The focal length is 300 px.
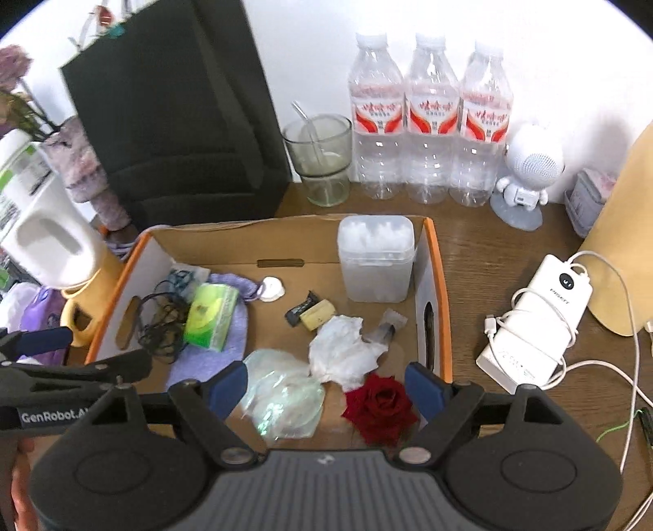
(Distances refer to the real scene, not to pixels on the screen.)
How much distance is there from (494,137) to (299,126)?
0.25 m

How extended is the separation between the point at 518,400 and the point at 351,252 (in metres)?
0.19

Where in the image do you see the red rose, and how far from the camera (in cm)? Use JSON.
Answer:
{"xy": [383, 406], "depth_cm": 22.0}

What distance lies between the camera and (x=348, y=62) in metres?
0.28

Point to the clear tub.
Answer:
(375, 262)

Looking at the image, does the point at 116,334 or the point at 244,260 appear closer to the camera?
the point at 116,334

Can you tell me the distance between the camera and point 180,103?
0.809 feet

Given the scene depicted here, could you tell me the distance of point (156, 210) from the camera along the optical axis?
395 mm

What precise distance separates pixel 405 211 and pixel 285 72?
24.3cm

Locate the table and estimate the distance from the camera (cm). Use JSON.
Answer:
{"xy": [481, 245], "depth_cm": 33.5}

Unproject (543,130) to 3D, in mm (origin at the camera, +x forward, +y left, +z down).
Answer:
(256, -258, -196)

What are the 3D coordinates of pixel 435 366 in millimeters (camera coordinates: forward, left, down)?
(211, -80, 53)

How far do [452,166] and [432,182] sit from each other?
3.7 centimetres

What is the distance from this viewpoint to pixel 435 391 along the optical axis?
0.10 metres

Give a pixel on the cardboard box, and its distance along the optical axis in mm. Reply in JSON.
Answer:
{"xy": [432, 286], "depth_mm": 243}

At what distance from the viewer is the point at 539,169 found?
0.27 meters

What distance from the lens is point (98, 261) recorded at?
0.962ft

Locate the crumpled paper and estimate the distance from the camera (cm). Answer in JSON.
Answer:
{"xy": [343, 351], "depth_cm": 25.3}

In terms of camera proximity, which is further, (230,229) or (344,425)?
(230,229)

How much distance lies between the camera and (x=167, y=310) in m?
0.34

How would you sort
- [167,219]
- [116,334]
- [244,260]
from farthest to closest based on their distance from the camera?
[167,219] → [244,260] → [116,334]

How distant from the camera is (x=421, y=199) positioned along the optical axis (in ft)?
1.26

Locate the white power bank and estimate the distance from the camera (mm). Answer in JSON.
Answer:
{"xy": [543, 319], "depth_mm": 230}
